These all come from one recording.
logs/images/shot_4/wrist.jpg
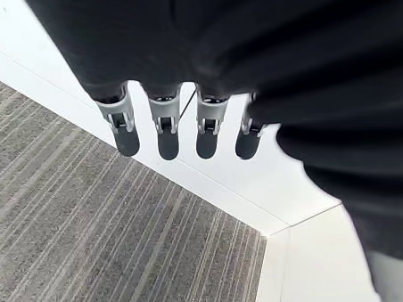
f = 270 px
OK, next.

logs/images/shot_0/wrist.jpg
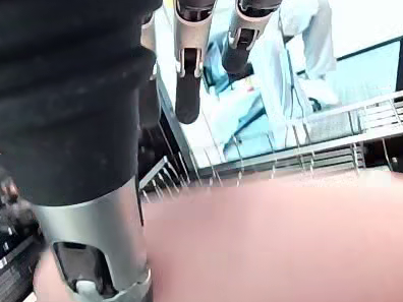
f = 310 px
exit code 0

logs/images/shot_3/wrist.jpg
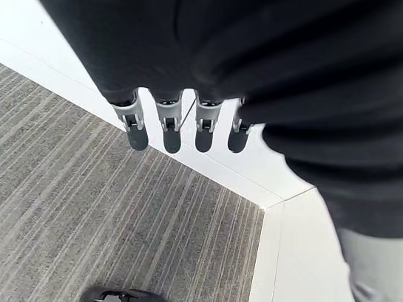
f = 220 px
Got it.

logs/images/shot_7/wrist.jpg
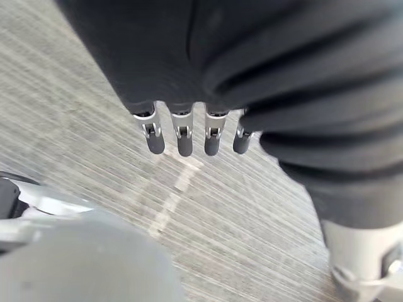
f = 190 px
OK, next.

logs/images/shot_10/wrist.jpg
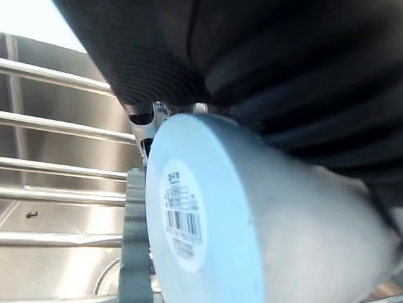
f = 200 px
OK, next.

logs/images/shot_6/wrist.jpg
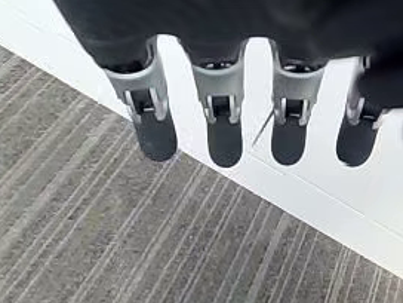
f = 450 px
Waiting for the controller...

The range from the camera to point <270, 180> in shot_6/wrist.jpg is 67.7 centimeters.
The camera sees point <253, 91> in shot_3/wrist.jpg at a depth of 6.8 centimeters.
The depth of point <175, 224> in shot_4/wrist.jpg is 64.3 centimeters.
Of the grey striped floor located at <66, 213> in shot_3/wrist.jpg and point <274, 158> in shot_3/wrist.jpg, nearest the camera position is the grey striped floor located at <66, 213> in shot_3/wrist.jpg.
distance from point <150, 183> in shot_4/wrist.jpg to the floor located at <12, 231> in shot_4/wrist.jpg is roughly 29.1 centimeters
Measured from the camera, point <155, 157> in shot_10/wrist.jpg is 8.0 centimeters away.
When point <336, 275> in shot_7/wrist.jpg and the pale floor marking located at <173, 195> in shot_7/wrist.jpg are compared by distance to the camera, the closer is point <336, 275> in shot_7/wrist.jpg.
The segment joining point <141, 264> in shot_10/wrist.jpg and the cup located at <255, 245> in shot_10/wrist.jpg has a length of 6.4 centimeters.
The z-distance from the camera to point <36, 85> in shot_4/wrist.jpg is 61.3 centimeters.
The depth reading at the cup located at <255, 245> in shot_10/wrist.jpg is 4.2 centimeters.
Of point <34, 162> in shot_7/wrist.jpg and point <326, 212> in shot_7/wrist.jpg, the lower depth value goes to point <326, 212> in shot_7/wrist.jpg.
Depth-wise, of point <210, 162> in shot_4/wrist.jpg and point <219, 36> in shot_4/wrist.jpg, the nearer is point <219, 36> in shot_4/wrist.jpg.
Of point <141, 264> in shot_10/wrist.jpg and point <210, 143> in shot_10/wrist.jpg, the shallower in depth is point <210, 143> in shot_10/wrist.jpg.
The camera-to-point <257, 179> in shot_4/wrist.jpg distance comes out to 62.9 centimeters.
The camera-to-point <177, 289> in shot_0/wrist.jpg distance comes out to 10.8 centimeters.
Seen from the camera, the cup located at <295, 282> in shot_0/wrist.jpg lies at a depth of 10.7 centimeters.
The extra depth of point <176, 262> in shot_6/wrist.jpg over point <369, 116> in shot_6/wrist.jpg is 46.6 centimeters.
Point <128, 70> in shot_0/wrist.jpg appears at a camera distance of 5.5 centimeters.
